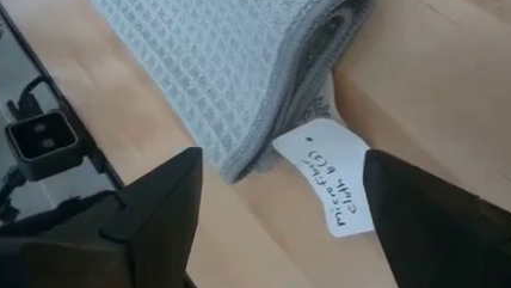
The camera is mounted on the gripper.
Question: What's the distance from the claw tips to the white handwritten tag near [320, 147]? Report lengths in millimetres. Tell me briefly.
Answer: Estimated at 43 mm.

